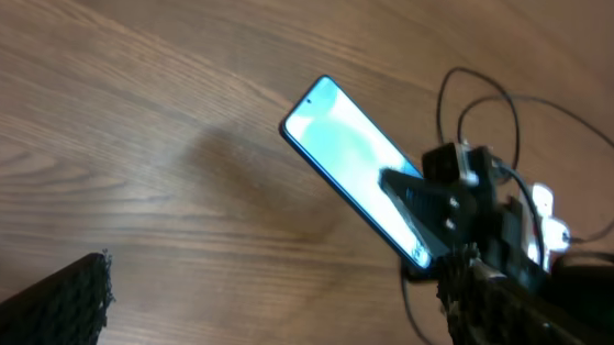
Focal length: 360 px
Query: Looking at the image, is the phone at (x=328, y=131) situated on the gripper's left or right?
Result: My answer: right.
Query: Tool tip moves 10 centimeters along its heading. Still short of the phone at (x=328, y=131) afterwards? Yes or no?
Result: yes
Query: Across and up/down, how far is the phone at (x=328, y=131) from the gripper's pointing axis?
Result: The gripper should go 4.9 centimeters right and 3.7 centimeters down.
